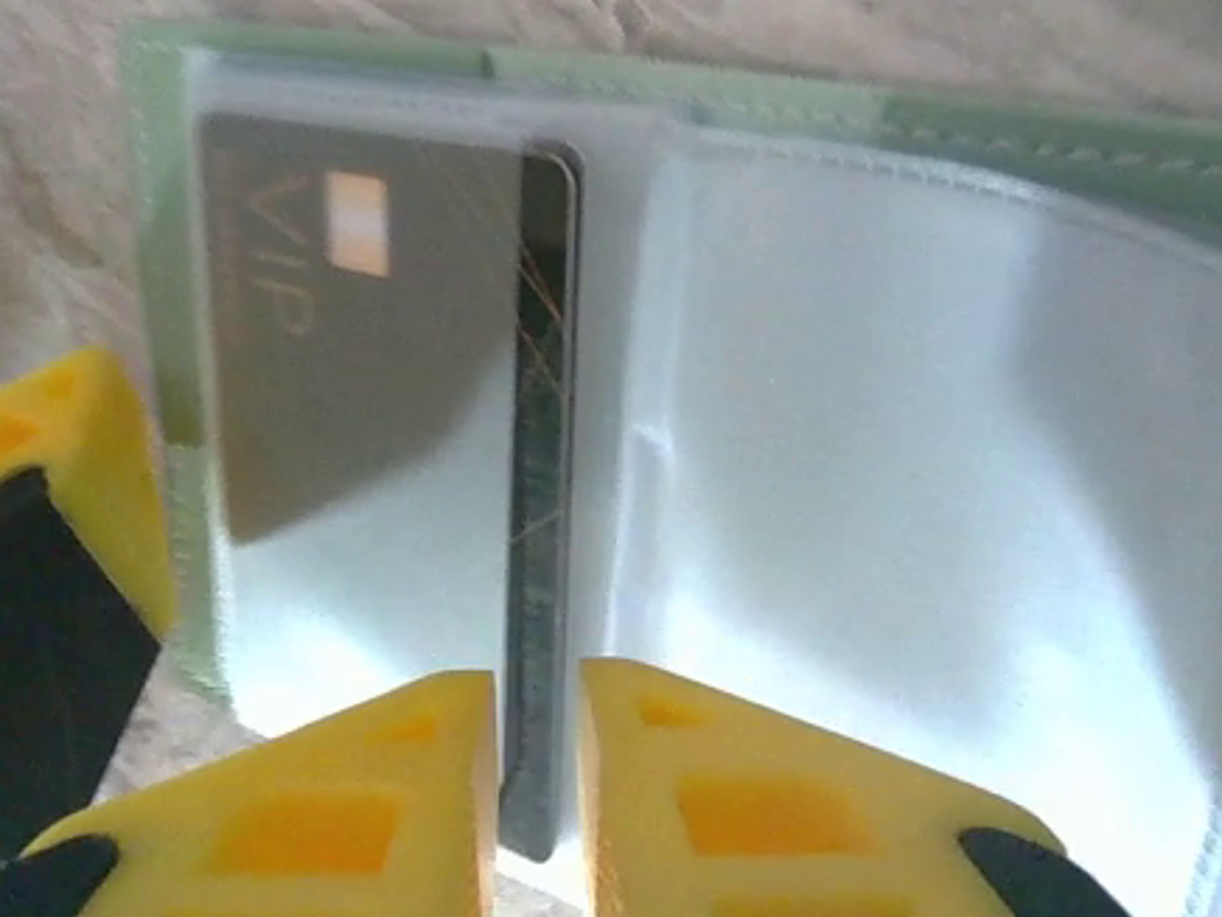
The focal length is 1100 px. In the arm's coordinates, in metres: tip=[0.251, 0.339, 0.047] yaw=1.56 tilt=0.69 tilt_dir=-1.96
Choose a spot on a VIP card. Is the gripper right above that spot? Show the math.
VIP card: at (340, 343)
Going straight down, the gripper lands at: (691, 598)
Gap right in the image ≈ -0.045 m
Gap up in the image ≈ 0.023 m
Image right, in the arm's axes = (cos(yaw), sin(yaw)) = (cos(1.56), sin(1.56)) = (0.011, 1.000)
Image up, in the arm's axes = (-sin(yaw), cos(yaw)) = (-1.000, 0.011)
Move = gap right × image right + gap up × image up = -0.045 × (0.011, 1.000) + 0.023 × (-1.000, 0.011) = (-0.023, -0.045) m
Goal = tip + move = (0.251, 0.339) + (-0.023, -0.045) = (0.228, 0.294) m
Distance to move = √((-0.023)² + (-0.045)²) = 0.051 m
Lined up (within 0.02 m)? 0.051 ≥ 0.02, so no
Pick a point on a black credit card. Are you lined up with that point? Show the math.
Black credit card: at (542, 441)
Going straight down, the gripper lands at: (691, 598)
Gap right in the image ≈ -0.017 m
Gap up in the image ≈ 0.015 m
Image right, in the arm's axes = (cos(yaw), sin(yaw)) = (cos(1.56), sin(1.56)) = (0.011, 1.000)
Image up, in the arm's axes = (-sin(yaw), cos(yaw)) = (-1.000, 0.011)
Move = gap right × image right + gap up × image up = -0.017 × (0.011, 1.000) + 0.015 × (-1.000, 0.011) = (-0.015, -0.017) m
Goal = tip + move = (0.251, 0.339) + (-0.015, -0.017) = (0.236, 0.322) m
Distance to move = √((-0.015)² + (-0.017)²) = 0.023 m
Lined up (within 0.02 m)? 0.023 ≥ 0.02, so no
